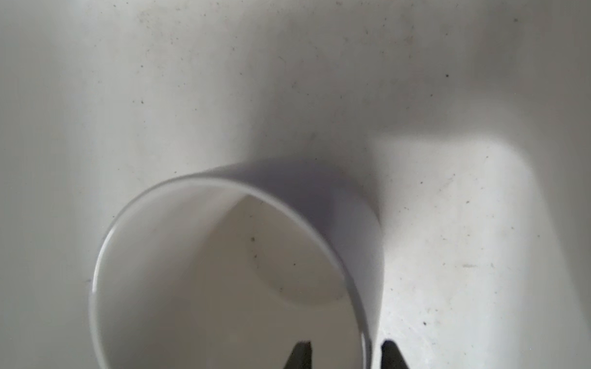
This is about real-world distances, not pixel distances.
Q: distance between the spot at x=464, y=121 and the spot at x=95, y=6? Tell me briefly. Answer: Estimated: 20.6 cm.
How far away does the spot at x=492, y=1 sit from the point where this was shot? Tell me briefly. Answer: Roughly 13.1 cm.
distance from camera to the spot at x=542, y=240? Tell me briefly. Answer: The camera is 14.0 cm from the spot at x=542, y=240.
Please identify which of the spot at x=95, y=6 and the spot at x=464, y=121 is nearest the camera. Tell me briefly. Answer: The spot at x=464, y=121 is the nearer one.
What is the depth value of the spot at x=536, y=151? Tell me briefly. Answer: Close to 13.5 cm.
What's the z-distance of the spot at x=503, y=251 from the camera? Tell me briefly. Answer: Around 14.6 cm.
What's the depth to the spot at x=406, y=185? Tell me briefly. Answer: Somewhere near 15.7 cm.
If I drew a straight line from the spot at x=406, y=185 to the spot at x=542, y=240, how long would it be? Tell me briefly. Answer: approx 6.9 cm
